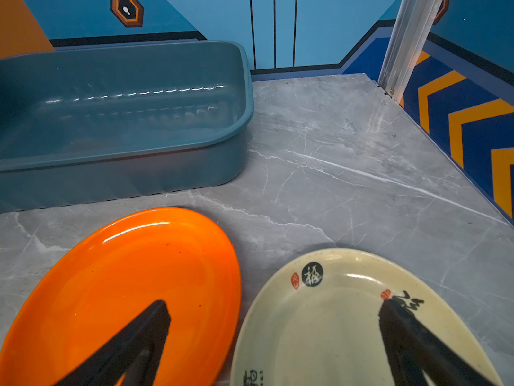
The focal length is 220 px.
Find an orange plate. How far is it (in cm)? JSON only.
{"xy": [163, 253], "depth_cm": 18.7}
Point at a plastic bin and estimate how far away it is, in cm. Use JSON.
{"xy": [103, 124], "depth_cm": 30.9}
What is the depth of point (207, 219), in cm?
19.1
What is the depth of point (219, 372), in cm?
12.7
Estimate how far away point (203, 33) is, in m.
0.36
